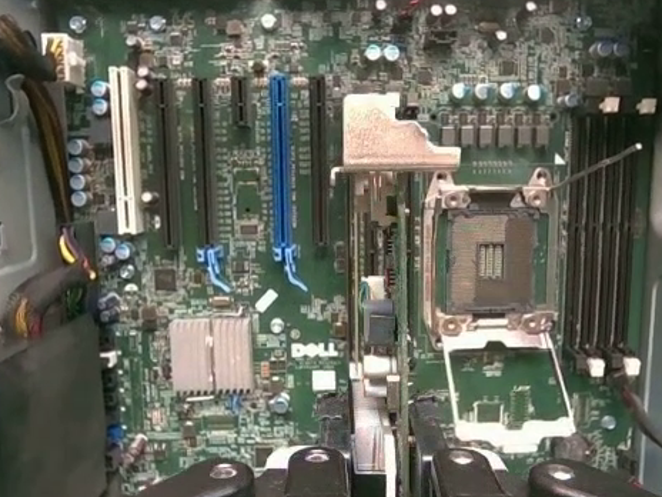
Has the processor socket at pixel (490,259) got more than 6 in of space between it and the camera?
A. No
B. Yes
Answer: B
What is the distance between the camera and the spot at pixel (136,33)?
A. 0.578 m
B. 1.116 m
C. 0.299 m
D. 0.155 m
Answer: C
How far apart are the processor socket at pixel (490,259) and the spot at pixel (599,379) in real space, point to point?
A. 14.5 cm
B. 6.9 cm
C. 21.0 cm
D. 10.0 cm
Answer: D
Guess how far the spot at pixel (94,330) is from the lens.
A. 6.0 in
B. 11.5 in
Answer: B
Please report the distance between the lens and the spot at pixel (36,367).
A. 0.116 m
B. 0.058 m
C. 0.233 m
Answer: C
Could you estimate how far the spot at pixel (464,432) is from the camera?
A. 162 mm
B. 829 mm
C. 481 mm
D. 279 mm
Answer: D
